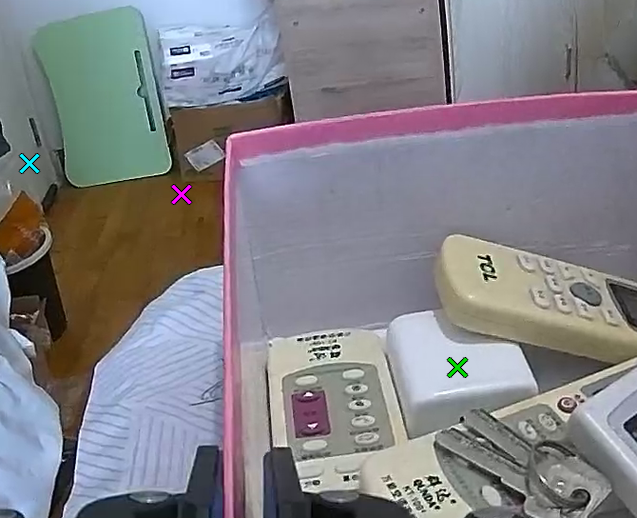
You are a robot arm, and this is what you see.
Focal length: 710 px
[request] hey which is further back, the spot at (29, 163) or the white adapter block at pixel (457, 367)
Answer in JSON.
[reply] {"result": "spot at (29, 163)"}
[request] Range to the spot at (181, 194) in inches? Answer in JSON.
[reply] {"result_in": 85.7}
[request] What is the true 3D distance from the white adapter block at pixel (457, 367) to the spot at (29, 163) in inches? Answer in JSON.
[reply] {"result_in": 83.8}
